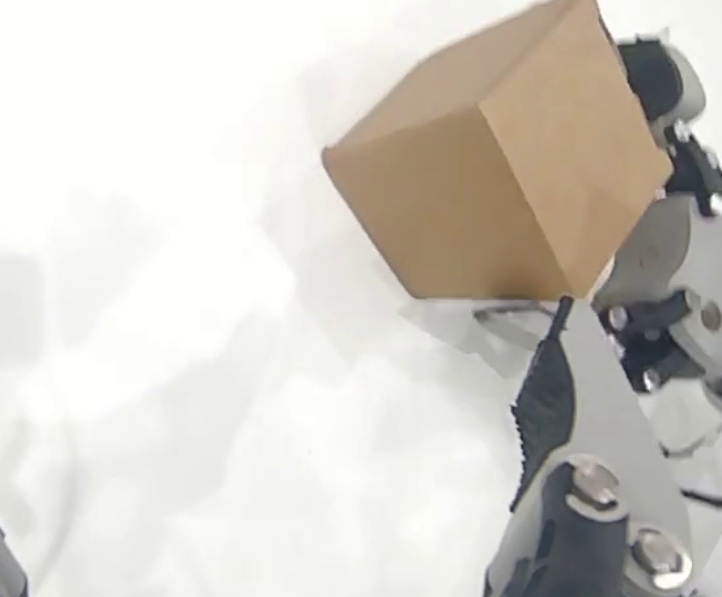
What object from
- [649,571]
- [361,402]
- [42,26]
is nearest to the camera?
[649,571]

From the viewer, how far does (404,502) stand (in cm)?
28.5

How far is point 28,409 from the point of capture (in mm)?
184

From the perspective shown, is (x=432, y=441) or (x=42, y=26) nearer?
(x=42, y=26)

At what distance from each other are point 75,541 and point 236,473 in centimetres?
6.2

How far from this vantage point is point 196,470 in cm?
22.2

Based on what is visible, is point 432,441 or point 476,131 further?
point 432,441

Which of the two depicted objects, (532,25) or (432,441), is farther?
(432,441)

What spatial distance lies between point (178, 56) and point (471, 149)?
0.108 metres

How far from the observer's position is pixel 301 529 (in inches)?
9.87

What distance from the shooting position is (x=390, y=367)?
280 mm

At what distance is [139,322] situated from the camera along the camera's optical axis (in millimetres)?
208

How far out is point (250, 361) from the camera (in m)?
0.236

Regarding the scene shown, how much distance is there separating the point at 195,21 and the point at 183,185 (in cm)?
6.2

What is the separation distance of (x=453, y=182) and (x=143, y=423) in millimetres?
136

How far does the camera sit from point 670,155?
27.9 cm

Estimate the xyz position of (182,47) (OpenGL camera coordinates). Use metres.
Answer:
(-0.064, 0.091, -0.218)

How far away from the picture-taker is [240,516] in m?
0.233

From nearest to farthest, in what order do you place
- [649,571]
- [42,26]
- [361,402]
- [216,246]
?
[649,571], [42,26], [216,246], [361,402]

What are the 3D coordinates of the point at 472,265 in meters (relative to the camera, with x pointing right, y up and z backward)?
(0.042, 0.013, -0.250)

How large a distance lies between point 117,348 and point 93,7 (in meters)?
0.117

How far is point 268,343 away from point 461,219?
85 millimetres

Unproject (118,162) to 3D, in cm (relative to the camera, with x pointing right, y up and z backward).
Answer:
(-8.2, 4.6, -20.3)
